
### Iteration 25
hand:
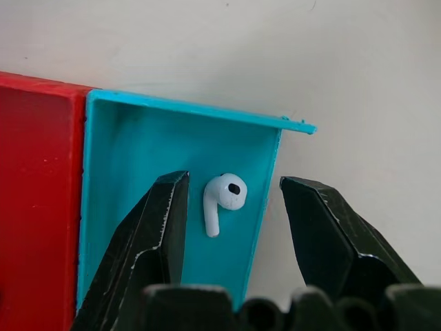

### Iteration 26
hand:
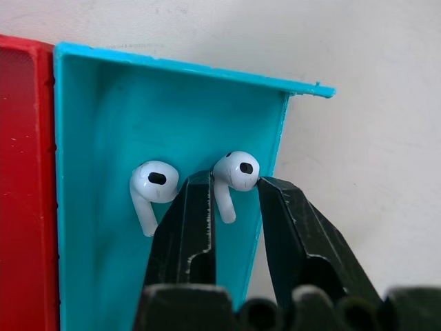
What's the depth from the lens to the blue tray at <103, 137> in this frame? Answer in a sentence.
It's 9.8cm away.
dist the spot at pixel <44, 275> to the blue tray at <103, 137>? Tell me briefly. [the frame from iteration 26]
About 5.4cm.
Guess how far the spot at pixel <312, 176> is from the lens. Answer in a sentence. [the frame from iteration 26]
That's 13.0cm.
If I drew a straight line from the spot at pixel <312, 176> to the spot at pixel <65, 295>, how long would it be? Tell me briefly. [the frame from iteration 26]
Looks like 11.3cm.
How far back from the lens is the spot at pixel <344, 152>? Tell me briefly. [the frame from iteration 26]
13.0cm from the camera.
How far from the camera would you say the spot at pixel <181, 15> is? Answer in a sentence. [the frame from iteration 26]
It's 10.1cm away.
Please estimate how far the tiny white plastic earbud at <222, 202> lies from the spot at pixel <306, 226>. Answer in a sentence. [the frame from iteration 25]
The distance is about 3.9cm.
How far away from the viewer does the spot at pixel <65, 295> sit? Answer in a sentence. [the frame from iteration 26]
The depth is 9.6cm.
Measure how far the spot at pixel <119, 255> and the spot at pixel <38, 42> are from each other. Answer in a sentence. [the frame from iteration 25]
That's roughly 8.7cm.
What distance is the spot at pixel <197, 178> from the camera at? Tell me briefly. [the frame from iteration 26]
Maybe 8.5cm.
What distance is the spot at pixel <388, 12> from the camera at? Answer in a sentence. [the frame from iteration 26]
The spot at pixel <388, 12> sits about 11.6cm away.
